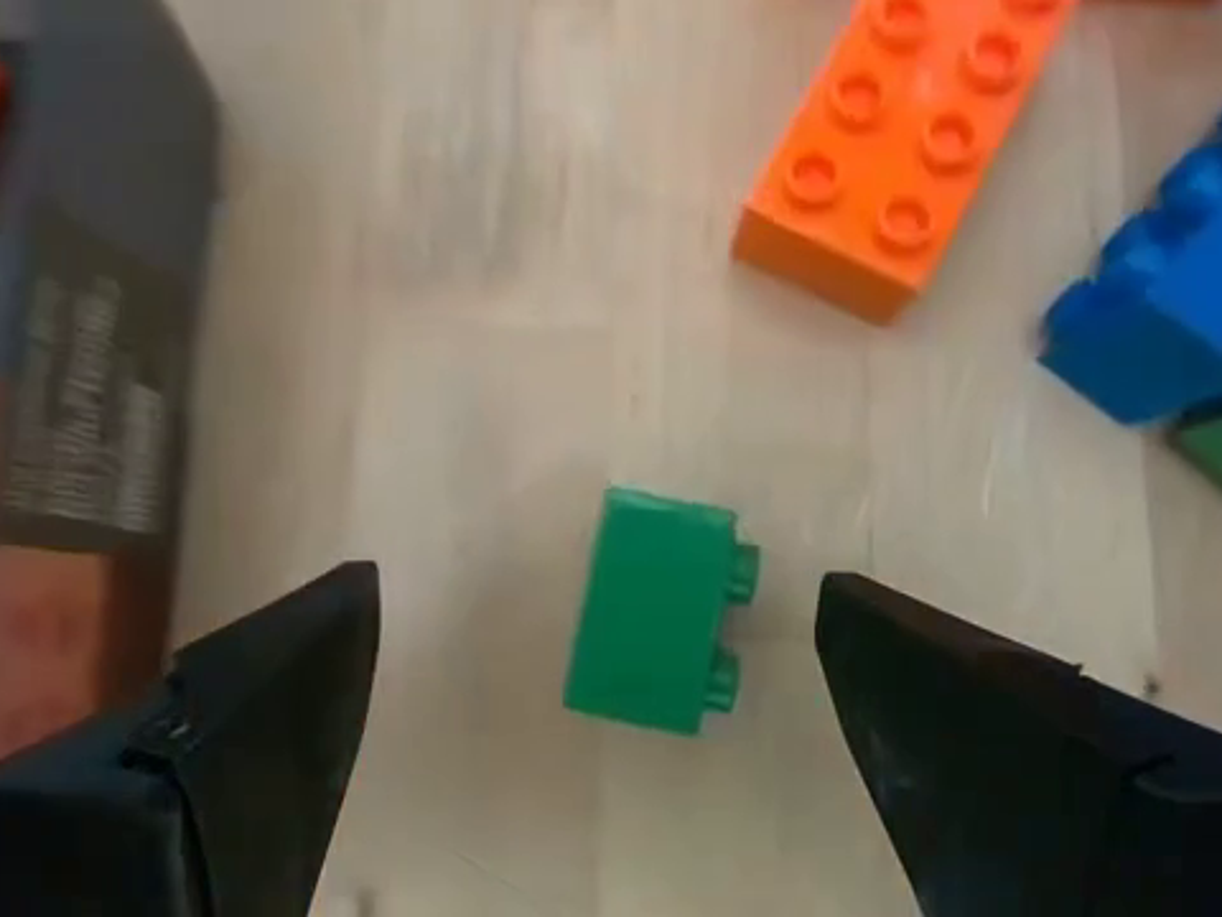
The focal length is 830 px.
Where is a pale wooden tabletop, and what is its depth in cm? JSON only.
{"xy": [454, 306], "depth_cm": 15.8}
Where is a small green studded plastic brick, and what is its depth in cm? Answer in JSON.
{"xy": [660, 612], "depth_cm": 11.6}
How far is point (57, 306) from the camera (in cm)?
11.5
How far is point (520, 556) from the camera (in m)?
0.150
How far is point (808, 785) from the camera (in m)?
0.140
